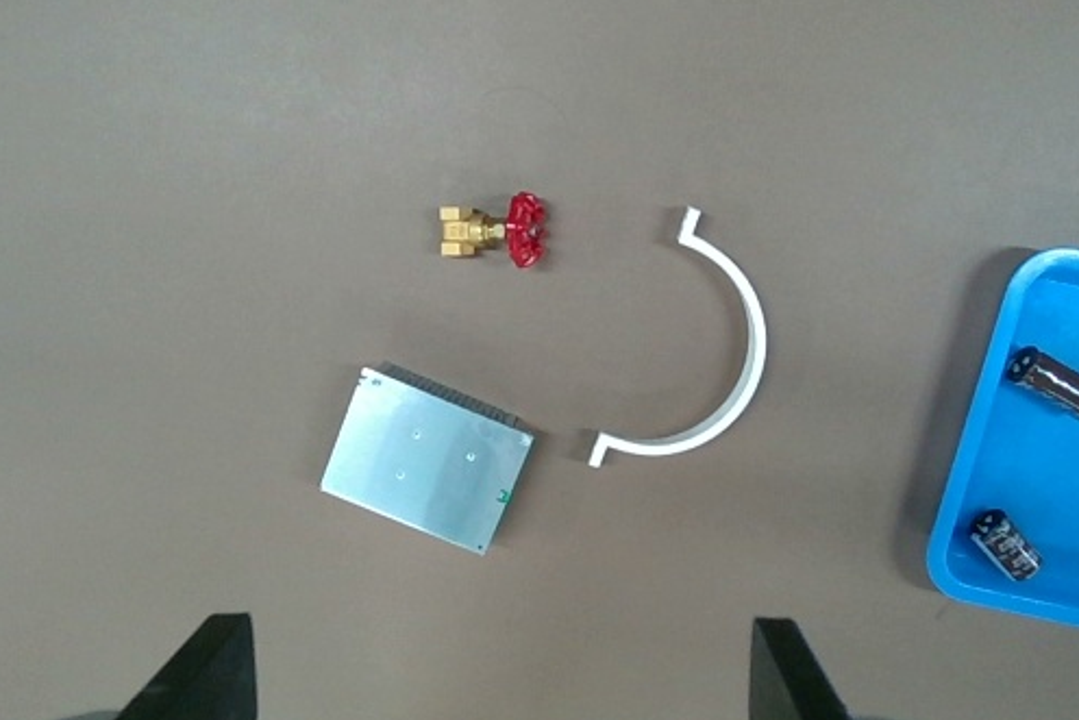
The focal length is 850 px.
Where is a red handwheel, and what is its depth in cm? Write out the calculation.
Position in the image: (527, 225)
Edge pixels: (526, 192), (526, 266)
Size in pixels = 266 - 192 = 74 px
Physical size ≈ 5.0 cm
Distance from the camera = focal length × physical size / size in pixels = 850 × 5.0 / 74 = 57.4 cm
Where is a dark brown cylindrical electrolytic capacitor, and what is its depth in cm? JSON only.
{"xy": [1034, 368], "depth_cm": 58.6}
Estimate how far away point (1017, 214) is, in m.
0.595
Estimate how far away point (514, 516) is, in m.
0.647
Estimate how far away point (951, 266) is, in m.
0.603
